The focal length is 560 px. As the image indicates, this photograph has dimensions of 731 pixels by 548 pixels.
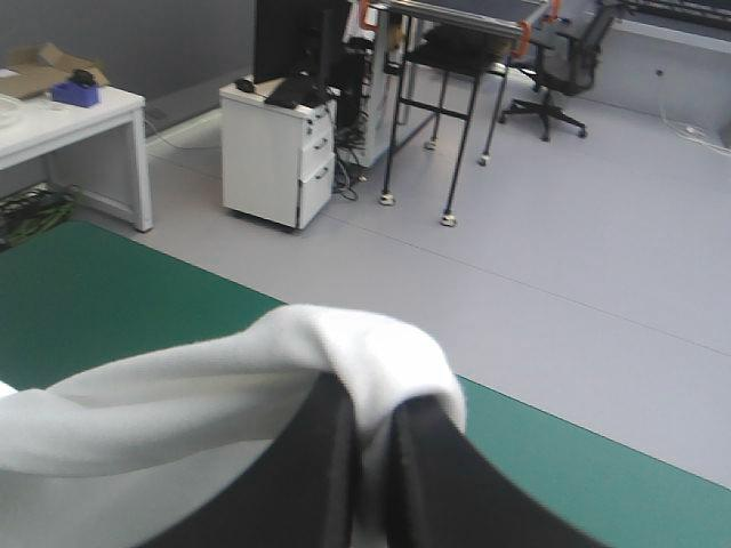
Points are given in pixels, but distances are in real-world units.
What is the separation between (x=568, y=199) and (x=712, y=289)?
0.909m

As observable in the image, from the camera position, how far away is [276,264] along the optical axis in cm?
246.1

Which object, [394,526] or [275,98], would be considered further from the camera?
[275,98]

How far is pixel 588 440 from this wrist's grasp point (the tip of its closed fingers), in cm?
79.8

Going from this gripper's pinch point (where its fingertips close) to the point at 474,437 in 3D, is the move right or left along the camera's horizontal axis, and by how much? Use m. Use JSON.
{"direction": "right", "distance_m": 0.152}

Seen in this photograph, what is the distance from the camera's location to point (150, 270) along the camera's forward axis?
1011 mm

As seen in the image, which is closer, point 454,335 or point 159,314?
point 159,314

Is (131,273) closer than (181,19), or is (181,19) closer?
(131,273)

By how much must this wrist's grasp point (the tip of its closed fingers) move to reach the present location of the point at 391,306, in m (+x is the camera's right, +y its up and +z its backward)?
(0.108, -0.209, -2.172)

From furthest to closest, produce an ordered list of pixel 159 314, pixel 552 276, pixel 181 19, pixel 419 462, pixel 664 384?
pixel 181 19, pixel 552 276, pixel 664 384, pixel 159 314, pixel 419 462

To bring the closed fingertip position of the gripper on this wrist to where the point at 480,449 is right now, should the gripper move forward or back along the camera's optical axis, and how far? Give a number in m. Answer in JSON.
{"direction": "forward", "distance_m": 0.650}

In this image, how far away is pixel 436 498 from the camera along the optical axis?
7.0cm

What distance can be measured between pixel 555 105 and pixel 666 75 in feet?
2.745

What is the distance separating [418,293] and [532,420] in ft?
5.081

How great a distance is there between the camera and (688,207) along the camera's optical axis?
11.020ft

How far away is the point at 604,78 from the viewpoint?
451.0 cm

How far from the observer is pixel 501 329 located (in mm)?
2225

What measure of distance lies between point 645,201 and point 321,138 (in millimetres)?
2026

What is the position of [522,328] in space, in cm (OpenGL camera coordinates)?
(62.8, -32.1, -224.4)

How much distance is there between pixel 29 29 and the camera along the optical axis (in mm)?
2499

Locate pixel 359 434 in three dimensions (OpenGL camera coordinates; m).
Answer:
(-0.001, -0.032, -0.095)

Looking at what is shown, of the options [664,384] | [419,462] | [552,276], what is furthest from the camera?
[552,276]

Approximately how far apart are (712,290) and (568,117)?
1.898 m

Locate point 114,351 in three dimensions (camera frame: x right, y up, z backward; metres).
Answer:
(-0.366, -0.152, -0.834)

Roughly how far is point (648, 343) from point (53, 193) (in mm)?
2654

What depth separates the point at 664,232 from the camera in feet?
10.039

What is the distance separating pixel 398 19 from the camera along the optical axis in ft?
9.448
